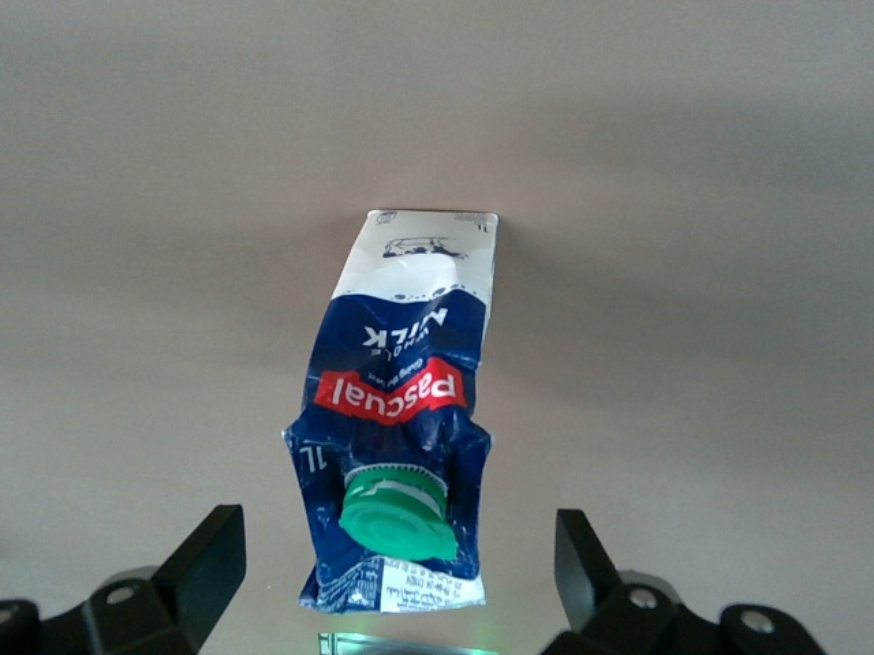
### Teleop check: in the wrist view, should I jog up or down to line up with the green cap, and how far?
11 millimeters up

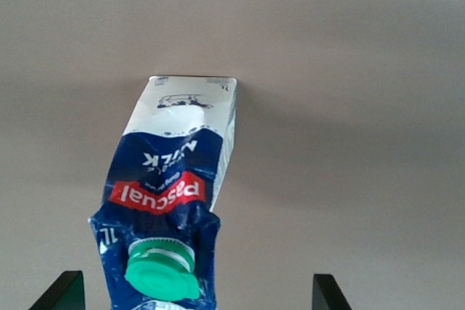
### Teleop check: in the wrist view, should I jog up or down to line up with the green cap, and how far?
3 millimeters up

